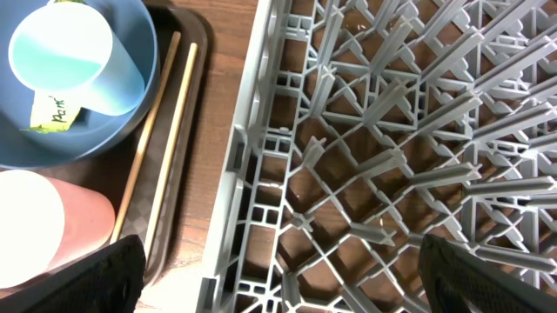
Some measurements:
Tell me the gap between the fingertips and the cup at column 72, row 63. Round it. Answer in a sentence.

The gap is 28 centimetres.

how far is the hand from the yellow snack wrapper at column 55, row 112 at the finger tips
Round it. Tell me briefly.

Something like 30 centimetres.

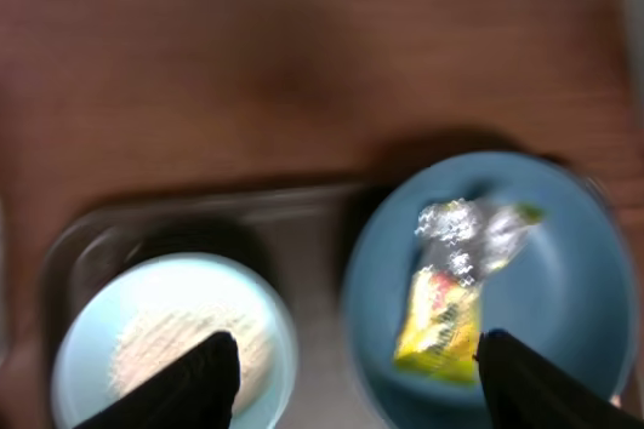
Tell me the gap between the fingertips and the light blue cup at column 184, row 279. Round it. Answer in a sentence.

The gap is 20 centimetres.

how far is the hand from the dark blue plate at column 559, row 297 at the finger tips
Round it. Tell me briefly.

Something like 26 centimetres.

